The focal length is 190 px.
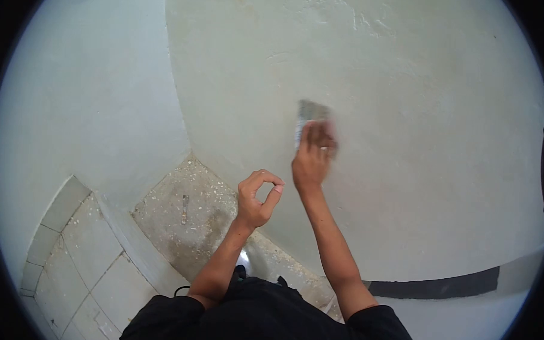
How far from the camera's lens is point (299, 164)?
39.8 cm

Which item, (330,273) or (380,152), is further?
(330,273)

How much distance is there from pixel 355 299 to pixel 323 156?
0.311 metres

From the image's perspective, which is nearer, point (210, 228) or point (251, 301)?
point (251, 301)

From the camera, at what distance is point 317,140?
0.365 metres

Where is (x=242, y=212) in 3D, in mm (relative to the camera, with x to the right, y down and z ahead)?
(-57, 81, 342)

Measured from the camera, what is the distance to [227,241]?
35.6cm

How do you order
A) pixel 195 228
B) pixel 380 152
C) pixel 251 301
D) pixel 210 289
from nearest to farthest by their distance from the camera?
pixel 380 152, pixel 210 289, pixel 251 301, pixel 195 228

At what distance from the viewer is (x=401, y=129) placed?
0.238 m

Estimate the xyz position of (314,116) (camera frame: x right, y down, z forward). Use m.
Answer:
(0.081, -0.103, 0.339)

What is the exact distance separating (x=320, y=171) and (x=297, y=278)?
1.305 m

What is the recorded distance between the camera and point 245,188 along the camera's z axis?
326 millimetres

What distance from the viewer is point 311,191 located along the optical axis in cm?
40.5

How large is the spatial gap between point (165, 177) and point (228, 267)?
0.872 m

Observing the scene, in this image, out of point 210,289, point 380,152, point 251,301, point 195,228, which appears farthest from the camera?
point 195,228

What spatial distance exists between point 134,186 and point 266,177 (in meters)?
0.981

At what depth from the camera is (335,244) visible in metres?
0.372

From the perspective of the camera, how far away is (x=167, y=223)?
90.2 centimetres

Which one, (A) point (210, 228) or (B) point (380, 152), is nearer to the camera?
(B) point (380, 152)

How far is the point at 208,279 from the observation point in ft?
1.135

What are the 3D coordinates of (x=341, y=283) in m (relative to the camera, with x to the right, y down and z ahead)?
(0.153, 0.251, 0.331)

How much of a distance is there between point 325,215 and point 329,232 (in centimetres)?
4.2

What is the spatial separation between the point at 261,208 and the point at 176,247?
82.1cm
